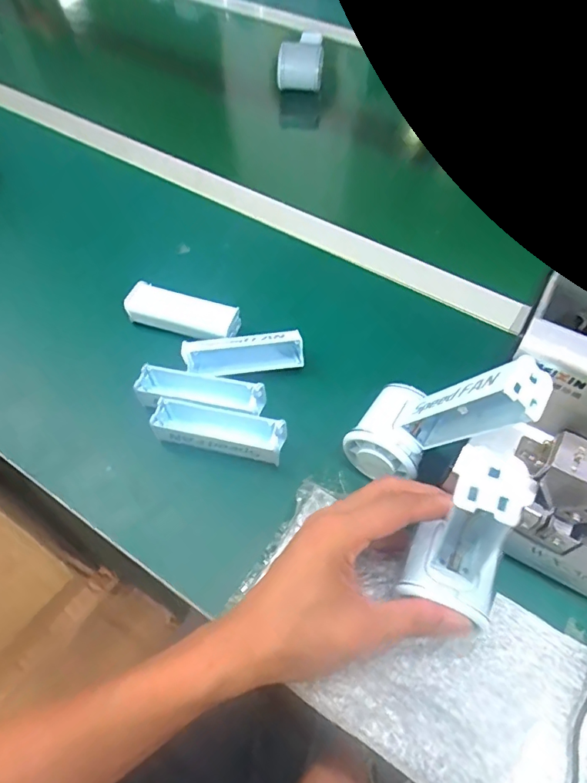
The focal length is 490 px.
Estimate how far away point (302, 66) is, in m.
0.64
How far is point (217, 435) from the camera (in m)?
0.37
